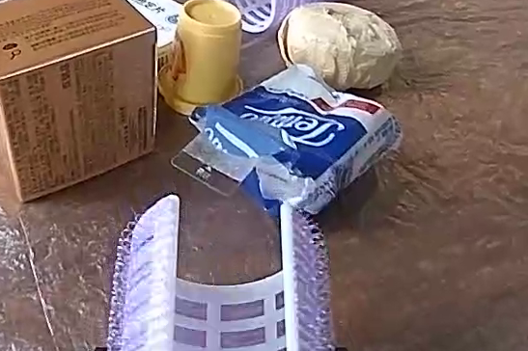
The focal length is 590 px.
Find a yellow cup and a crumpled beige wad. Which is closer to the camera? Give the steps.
Yellow cup: pixel (205, 52), depth ≈ 22.4 cm
Crumpled beige wad: pixel (340, 47), depth ≈ 24.8 cm
Compare the depths: 22.4 < 24.8
Closer: yellow cup
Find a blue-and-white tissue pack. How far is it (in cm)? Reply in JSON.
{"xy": [301, 148], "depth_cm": 19.5}
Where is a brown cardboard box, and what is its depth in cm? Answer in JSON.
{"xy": [60, 91], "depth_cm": 18.1}
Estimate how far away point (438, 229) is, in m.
0.218
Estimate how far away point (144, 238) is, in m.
0.111
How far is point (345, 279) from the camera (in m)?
0.200
